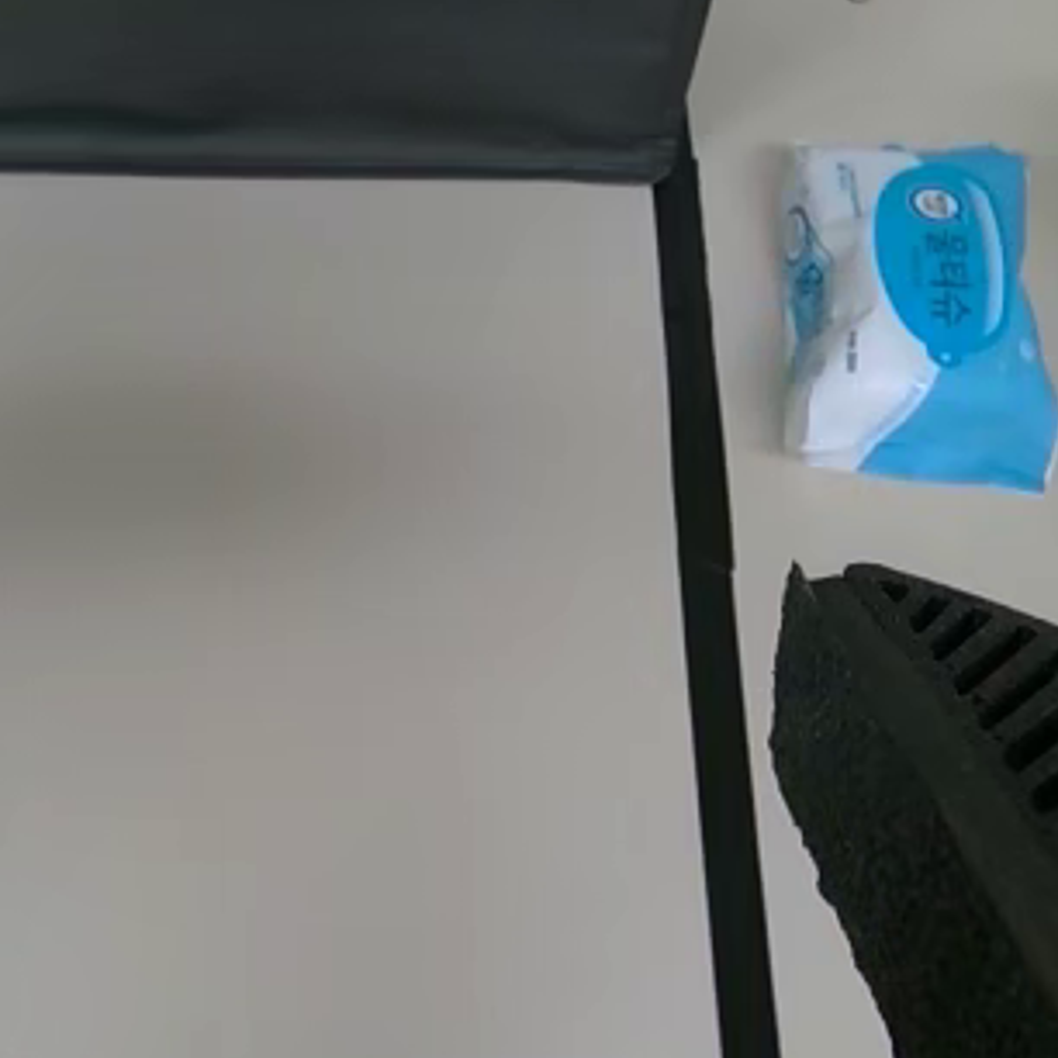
**After a 90-degree clockwise rotation of the image, is the black strip at pixel <689, 330> positioned below or above the wipes pack at pixel <917, 382>?**
above

**A hand sweeping in sideways from the left side of the frame would come level with which one first, the black strip at pixel <689, 330> or the wipes pack at pixel <917, 382>?**
the black strip

